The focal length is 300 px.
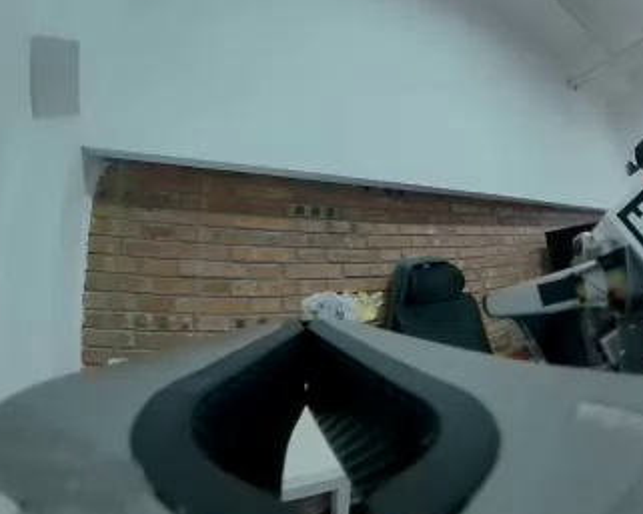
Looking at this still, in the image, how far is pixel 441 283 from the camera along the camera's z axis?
3.952 ft

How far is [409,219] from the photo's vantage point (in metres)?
1.33

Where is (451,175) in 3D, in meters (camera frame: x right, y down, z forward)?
(0.586, -0.340, 1.268)

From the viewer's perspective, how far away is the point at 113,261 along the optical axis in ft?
2.77

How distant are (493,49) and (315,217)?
1742 mm

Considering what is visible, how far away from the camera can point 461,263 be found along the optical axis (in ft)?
4.76

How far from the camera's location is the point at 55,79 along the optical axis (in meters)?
0.52

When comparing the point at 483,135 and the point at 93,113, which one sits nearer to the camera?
the point at 93,113

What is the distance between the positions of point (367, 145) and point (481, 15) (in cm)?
167.4

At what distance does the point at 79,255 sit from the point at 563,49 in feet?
12.47

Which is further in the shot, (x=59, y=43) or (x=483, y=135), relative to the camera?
(x=483, y=135)

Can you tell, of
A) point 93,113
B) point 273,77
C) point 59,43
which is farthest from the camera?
point 273,77

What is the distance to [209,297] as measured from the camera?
38.35 inches

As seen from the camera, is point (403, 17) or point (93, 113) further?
point (403, 17)

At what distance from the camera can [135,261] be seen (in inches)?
34.41

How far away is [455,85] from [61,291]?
6.069ft

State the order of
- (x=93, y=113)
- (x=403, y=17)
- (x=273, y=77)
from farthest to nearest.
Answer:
(x=403, y=17) → (x=273, y=77) → (x=93, y=113)

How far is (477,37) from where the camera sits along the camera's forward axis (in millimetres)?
1502

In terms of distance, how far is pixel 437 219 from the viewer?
1.40m

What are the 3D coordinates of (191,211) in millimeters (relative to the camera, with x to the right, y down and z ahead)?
(-434, -139, 950)

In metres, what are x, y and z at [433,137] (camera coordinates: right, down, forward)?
(0.511, -0.509, 1.234)

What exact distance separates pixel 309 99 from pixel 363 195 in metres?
0.46

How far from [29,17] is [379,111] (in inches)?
47.86
